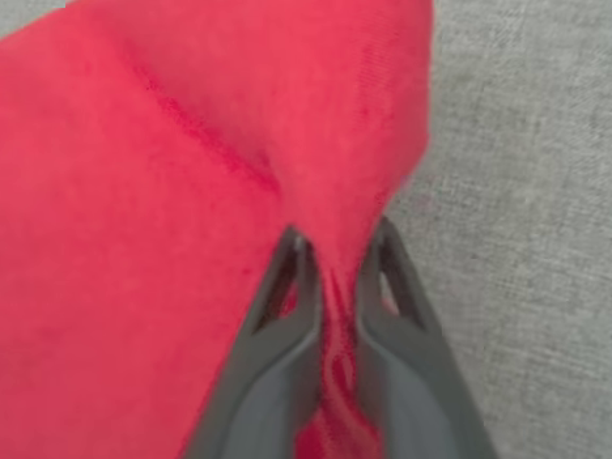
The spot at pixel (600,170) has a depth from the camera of 149 millimeters.
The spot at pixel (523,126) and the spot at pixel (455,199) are 25 millimeters apart.
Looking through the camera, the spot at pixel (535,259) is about 148 millimeters away.
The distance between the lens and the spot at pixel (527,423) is 140 millimeters.
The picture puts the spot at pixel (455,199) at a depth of 157 millimeters.
